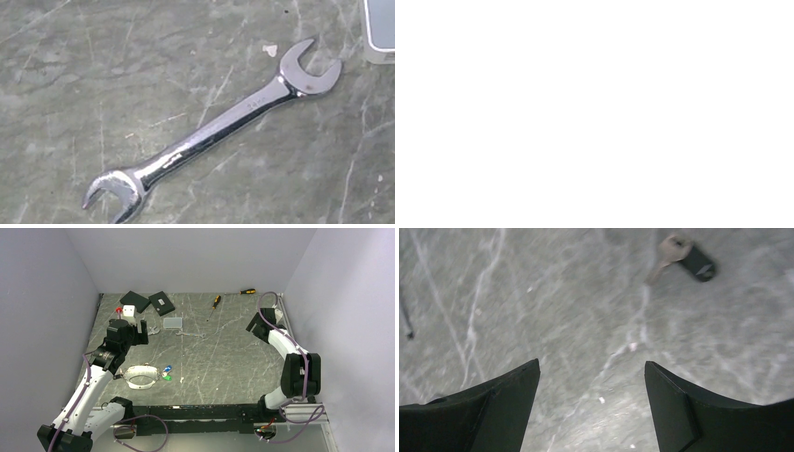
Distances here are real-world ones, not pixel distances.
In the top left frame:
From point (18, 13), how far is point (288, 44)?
0.231 m

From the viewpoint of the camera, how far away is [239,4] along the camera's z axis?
0.434 metres

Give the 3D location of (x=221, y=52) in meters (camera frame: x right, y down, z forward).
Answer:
(0.021, -0.047, 0.421)

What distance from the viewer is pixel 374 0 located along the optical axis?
39.1cm

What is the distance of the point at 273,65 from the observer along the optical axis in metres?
0.409

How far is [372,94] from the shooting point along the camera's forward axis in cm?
38.7

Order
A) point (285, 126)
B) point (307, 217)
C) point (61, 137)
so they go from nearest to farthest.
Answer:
point (307, 217) → point (285, 126) → point (61, 137)

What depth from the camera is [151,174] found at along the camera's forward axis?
0.389m

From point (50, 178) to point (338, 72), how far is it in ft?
0.785

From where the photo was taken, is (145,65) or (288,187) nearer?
(288,187)

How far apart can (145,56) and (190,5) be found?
0.058 meters

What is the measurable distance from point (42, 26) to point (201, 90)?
5.84 inches

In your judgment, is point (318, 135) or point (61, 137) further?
point (61, 137)

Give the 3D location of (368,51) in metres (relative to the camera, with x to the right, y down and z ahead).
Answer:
(0.135, -0.048, 0.388)

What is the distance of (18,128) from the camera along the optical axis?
42.7 cm

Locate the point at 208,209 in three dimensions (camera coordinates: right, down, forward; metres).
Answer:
(0.009, 0.074, 0.377)

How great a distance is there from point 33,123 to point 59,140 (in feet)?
0.088

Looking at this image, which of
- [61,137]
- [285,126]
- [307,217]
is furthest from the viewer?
[61,137]

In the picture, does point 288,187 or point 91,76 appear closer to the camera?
point 288,187

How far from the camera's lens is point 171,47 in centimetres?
43.0

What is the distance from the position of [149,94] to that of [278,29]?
11.8 centimetres

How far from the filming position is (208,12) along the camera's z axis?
437mm

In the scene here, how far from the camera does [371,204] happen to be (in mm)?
356
